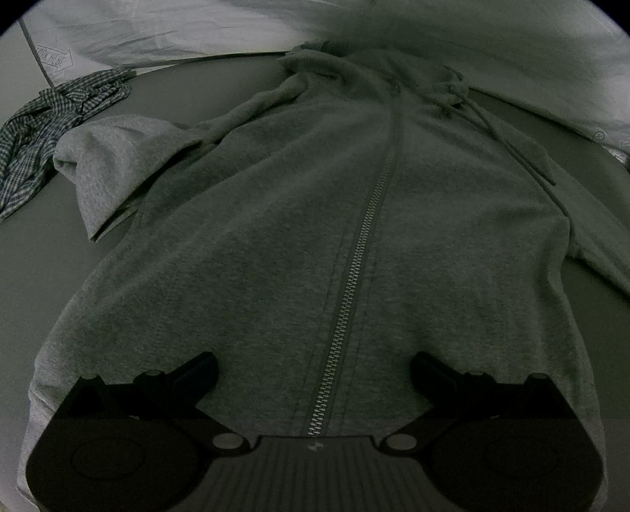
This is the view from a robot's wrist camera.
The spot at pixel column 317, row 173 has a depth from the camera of 20.3 centimetres.
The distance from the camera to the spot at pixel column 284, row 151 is 21.5 centimetres.
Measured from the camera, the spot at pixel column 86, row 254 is 19.5 centimetres away.
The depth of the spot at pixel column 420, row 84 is 29.4 centimetres.
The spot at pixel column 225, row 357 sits 14.3 centimetres from the camera.
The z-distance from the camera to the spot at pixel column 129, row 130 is 19.7 centimetres.
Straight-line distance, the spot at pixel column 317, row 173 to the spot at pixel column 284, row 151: 3.7 centimetres.
